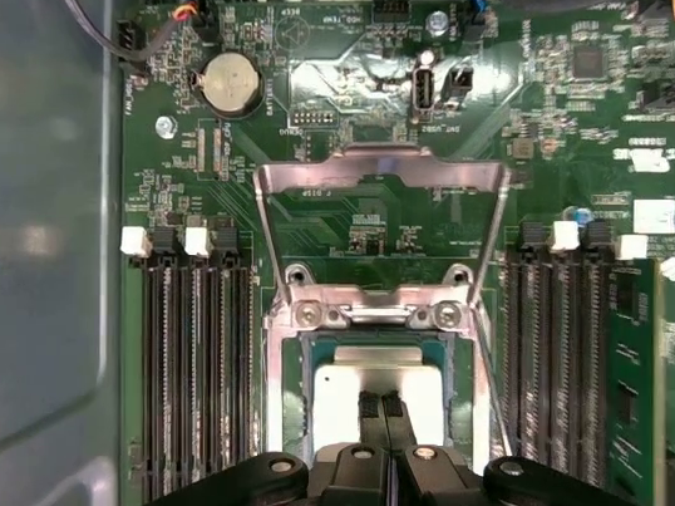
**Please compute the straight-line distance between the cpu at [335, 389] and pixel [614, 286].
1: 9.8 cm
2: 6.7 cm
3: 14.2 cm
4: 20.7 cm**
1

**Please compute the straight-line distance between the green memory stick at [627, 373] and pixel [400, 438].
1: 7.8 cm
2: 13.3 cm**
1

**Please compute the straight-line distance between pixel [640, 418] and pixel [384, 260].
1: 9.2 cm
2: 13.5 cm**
1

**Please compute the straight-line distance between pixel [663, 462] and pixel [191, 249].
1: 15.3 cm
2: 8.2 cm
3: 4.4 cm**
1

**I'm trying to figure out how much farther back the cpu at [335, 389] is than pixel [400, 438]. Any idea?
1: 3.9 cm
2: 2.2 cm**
1

